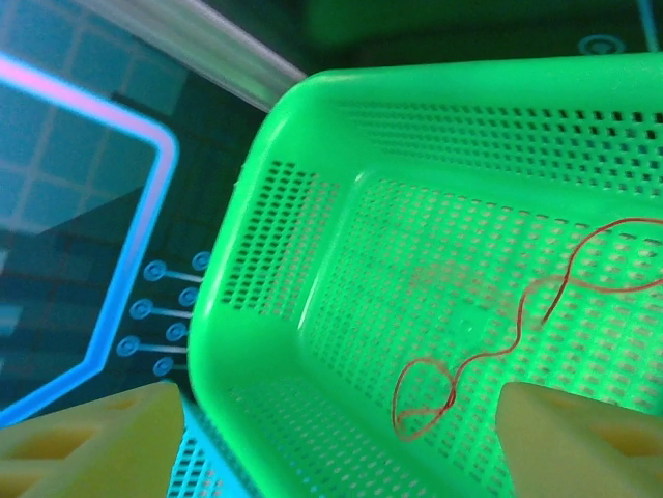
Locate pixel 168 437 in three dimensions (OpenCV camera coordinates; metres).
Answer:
(-0.036, 0.040, 0.087)

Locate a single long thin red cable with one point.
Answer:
[518, 329]

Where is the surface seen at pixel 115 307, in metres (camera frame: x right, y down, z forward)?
(-0.186, 0.046, 0.344)

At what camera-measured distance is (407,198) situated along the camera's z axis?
0.33 metres

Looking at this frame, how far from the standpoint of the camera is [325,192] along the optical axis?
36.6cm

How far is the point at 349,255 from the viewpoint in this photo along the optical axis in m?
0.36

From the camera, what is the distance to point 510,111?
0.20 metres

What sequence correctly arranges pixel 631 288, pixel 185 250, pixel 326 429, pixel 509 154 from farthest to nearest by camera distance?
pixel 185 250 > pixel 326 429 > pixel 509 154 > pixel 631 288

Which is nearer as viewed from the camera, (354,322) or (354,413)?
(354,413)

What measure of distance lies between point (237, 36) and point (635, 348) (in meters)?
0.32

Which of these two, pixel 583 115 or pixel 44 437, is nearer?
pixel 44 437

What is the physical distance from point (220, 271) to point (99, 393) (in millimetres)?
161

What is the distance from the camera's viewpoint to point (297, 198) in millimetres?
354

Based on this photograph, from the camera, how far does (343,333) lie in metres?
0.35

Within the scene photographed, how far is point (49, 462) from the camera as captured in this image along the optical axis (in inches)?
2.39

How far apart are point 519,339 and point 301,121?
0.22 metres

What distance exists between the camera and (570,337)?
9.02 inches

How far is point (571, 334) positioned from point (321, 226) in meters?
0.22
